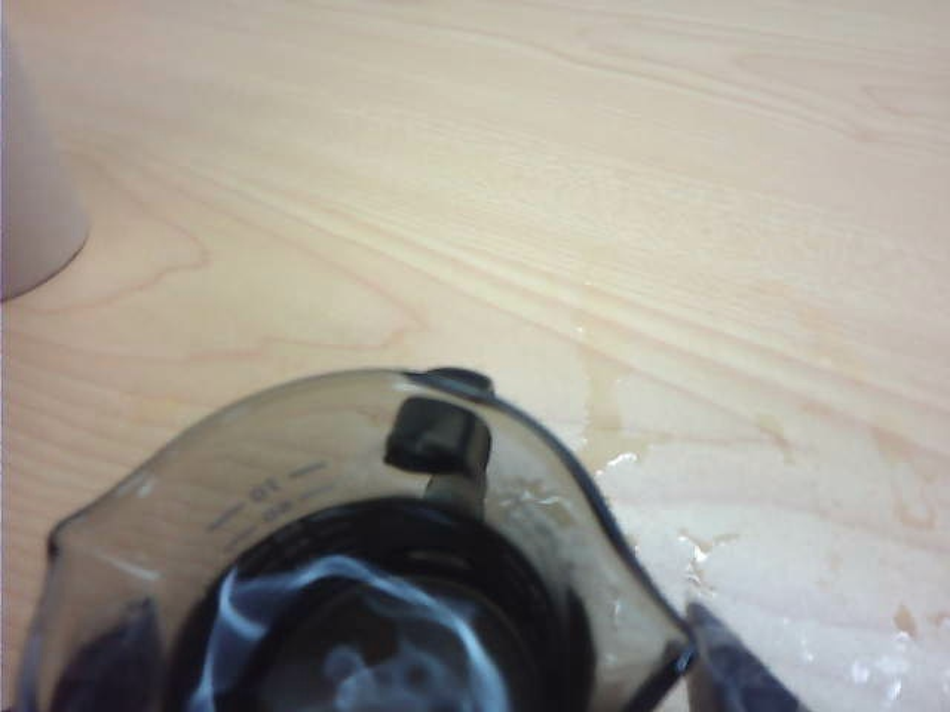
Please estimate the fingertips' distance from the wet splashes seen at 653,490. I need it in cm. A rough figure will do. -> roughly 7 cm
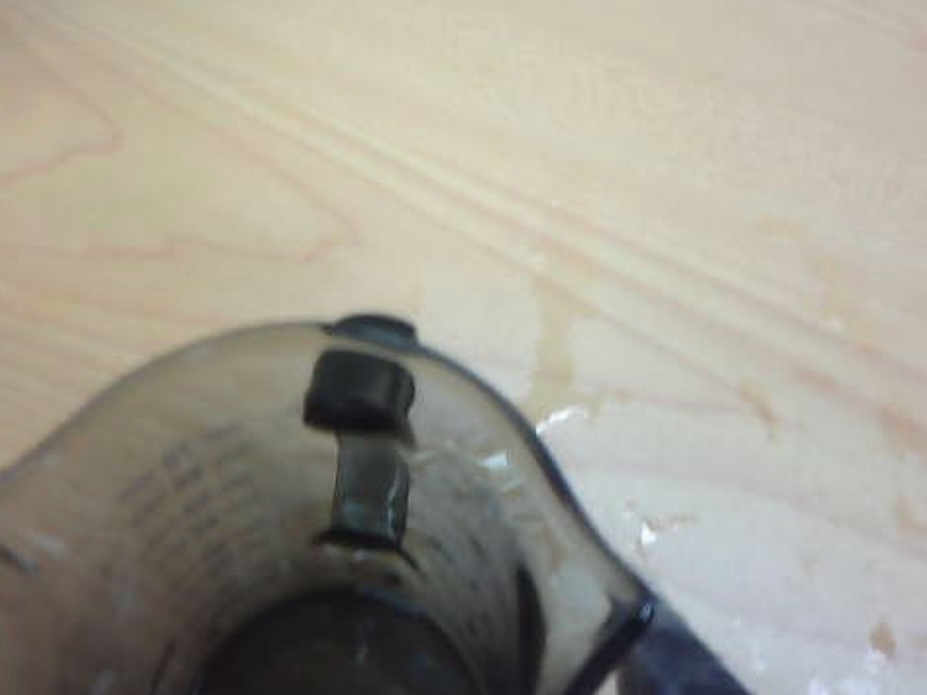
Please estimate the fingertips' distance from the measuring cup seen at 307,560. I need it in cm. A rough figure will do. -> roughly 4 cm
